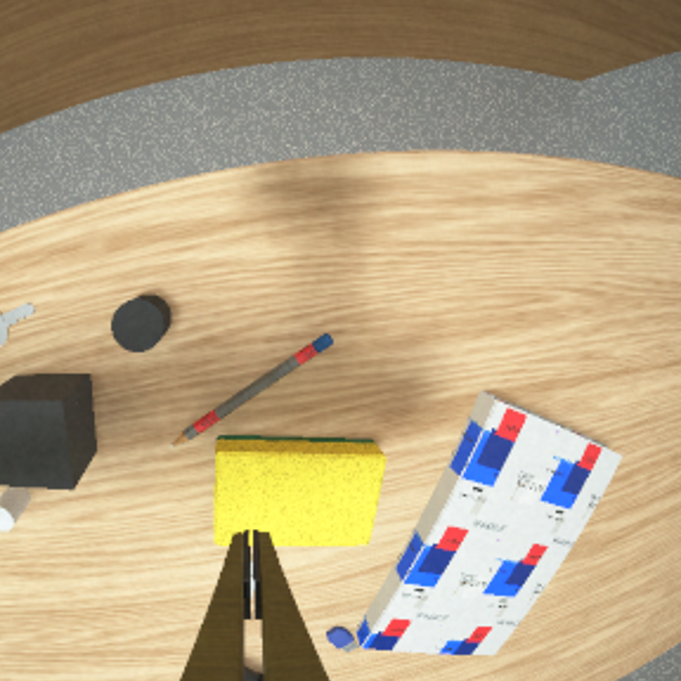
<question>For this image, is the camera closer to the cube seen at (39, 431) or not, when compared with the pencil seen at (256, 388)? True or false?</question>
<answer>True</answer>
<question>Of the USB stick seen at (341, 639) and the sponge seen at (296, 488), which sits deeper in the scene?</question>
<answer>USB stick</answer>
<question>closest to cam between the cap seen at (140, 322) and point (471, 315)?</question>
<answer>cap seen at (140, 322)</answer>
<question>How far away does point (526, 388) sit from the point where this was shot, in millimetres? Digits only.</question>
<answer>298</answer>
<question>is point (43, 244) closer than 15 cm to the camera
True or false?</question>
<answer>False</answer>
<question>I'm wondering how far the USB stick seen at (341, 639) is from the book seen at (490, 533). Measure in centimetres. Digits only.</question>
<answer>14.5</answer>
